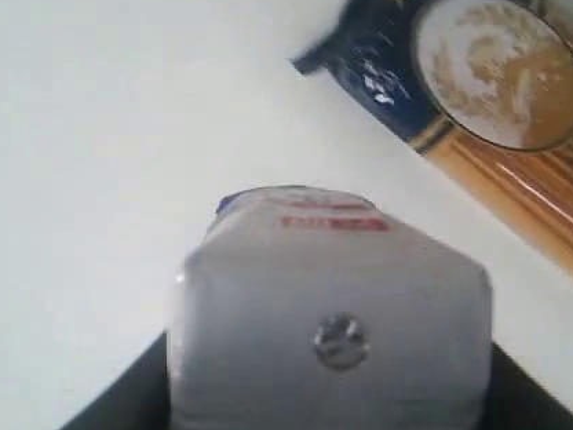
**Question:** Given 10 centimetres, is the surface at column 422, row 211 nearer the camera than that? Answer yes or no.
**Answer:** No

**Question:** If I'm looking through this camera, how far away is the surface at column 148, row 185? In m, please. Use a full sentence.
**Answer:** The depth of the surface at column 148, row 185 is 0.317 metres.

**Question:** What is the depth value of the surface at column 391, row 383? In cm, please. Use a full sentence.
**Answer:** The surface at column 391, row 383 appears at a camera distance of 8.2 centimetres.

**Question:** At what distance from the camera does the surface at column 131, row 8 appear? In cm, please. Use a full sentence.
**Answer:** The surface at column 131, row 8 sits 31.1 centimetres from the camera.

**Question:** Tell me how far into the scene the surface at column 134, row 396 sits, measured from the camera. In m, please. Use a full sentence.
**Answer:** The surface at column 134, row 396 is at a depth of 0.086 metres.

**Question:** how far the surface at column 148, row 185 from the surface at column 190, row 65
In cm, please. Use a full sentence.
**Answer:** A string stretched from the surface at column 148, row 185 to the surface at column 190, row 65 would measure 5.9 centimetres.

